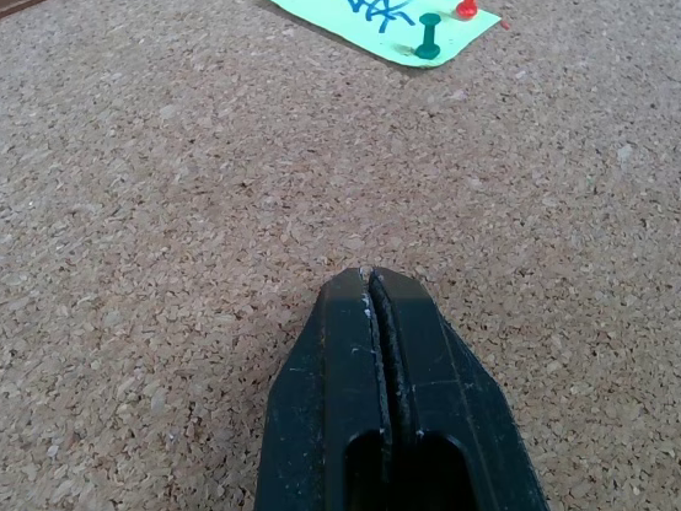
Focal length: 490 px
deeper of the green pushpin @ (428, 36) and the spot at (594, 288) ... The green pushpin @ (428, 36)
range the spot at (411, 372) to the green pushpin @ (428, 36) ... 133 mm
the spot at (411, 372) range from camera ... 66 mm
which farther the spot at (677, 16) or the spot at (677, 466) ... The spot at (677, 16)
